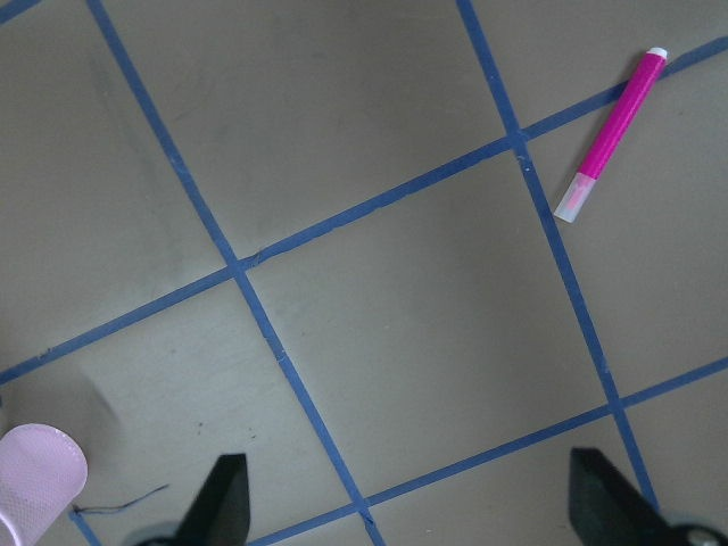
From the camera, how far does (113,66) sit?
38.6cm

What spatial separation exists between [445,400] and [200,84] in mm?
316

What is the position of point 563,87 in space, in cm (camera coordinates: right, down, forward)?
(14.2, -13.5, 38.2)

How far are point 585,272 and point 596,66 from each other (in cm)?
15.3

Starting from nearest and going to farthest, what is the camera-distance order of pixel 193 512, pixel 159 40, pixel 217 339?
pixel 193 512 < pixel 159 40 < pixel 217 339

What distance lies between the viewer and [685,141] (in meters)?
0.389

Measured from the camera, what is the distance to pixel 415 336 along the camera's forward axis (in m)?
0.434

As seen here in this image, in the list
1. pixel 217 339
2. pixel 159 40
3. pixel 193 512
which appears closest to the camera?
pixel 193 512

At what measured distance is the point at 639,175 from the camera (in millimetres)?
396

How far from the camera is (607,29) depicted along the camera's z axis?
37.2cm

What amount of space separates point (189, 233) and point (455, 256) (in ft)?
0.690

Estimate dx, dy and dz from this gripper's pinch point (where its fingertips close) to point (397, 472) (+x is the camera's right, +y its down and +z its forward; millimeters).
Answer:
(16, 118, 307)

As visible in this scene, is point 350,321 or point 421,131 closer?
point 421,131

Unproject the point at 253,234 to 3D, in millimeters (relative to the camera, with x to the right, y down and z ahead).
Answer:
(-89, -30, 416)

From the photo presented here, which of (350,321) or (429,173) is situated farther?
(350,321)

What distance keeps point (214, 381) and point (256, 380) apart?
0.036 metres

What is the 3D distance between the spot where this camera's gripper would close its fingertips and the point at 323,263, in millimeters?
272

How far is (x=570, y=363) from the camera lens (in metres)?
0.436

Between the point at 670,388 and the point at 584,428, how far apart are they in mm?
78

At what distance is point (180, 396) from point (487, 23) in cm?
38.1

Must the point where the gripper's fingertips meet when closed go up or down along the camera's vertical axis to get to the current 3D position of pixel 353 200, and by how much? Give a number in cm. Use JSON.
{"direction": "up", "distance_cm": 11.3}

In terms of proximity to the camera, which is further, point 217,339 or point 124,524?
point 124,524

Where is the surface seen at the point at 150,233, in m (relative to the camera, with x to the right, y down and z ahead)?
(-0.170, -0.031, 0.418)

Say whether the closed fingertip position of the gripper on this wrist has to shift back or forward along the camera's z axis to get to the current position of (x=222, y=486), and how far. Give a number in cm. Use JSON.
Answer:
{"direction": "back", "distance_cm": 3.4}

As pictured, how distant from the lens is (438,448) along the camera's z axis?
0.460 meters

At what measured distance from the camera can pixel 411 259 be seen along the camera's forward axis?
41.7 cm

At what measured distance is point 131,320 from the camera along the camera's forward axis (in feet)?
1.430
